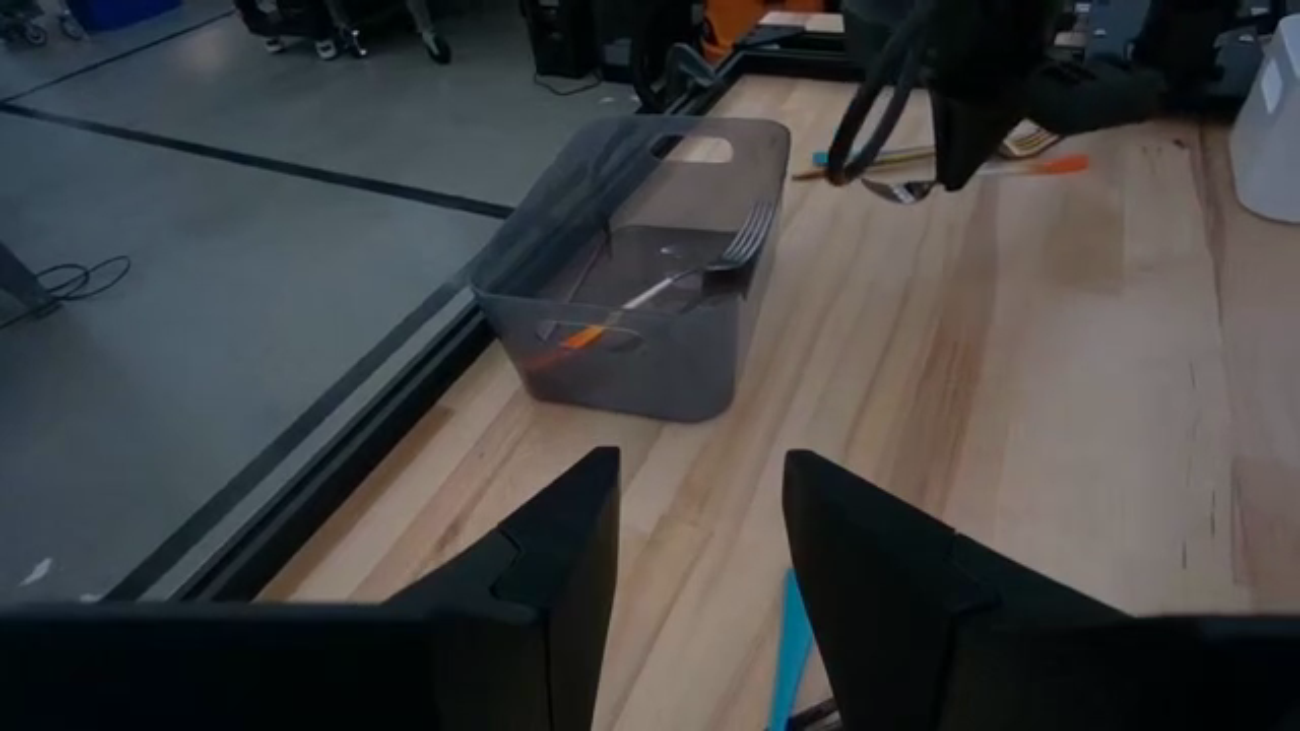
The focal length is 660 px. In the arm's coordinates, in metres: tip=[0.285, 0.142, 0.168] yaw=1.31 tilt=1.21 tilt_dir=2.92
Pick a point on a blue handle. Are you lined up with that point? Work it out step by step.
Blue handle: at (789, 648)
Where the gripper would land, going straight down: below the picture
Error right in the picture ≈ 0.024 m
Error up in the picture ≈ 0.055 m
Picture right, in the arm's axes = (cos(yaw), sin(yaw)) = (cos(1.31), sin(1.31)) = (0.258, 0.966)
Picture up, in the arm's axes = (-sin(yaw), cos(yaw)) = (-0.966, 0.258)
Move = error right × picture right + error up × picture up = 0.024 × (0.258, 0.966) + 0.055 × (-0.966, 0.258) = (-0.047, 0.037) m
Goal = tip + move = (0.285, 0.142) + (-0.047, 0.037) = (0.238, 0.179) m
Distance to move = √((-0.047)² + 0.037²) = 0.060 m
Lined up (within 0.02 m)? 0.060 ≥ 0.02, so no
